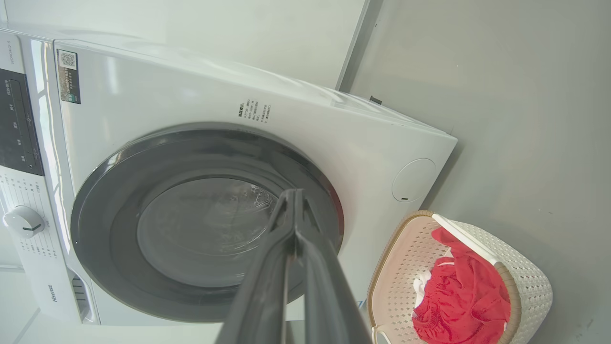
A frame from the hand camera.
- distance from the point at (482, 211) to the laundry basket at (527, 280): 8 in
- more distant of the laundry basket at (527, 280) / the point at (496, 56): the point at (496, 56)
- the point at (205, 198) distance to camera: 18 in
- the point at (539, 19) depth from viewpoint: 16 in
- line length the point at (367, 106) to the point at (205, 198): 15 in
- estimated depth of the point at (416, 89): 27 in
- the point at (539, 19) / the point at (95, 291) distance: 40 in
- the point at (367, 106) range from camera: 20 in
